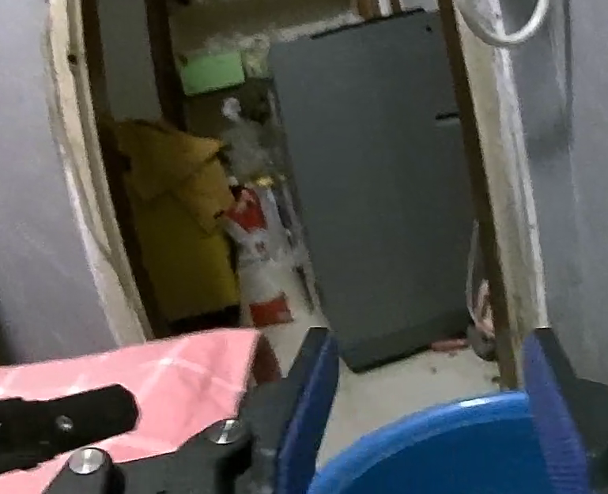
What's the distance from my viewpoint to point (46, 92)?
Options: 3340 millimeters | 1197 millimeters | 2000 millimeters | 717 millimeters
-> 717 millimeters
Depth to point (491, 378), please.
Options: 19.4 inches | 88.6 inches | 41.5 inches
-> 41.5 inches
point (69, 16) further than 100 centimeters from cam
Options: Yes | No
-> No
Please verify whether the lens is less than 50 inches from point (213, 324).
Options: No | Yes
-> No
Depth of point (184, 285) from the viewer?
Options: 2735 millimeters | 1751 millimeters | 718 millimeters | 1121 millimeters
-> 1751 millimeters
